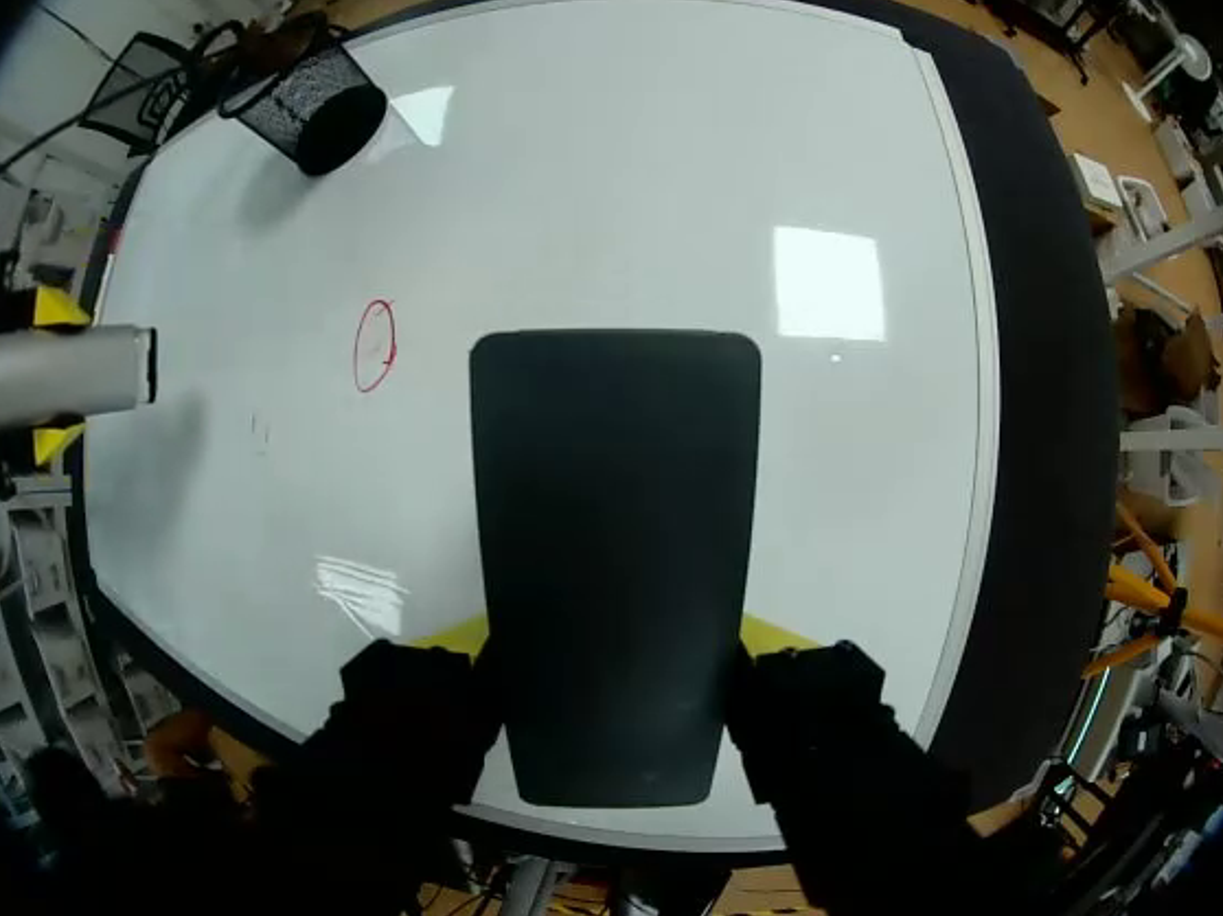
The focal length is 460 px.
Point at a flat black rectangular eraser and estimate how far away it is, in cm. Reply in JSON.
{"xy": [616, 511], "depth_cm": 7.9}
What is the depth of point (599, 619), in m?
0.08
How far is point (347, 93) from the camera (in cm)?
20.0
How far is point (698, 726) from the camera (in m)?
0.09
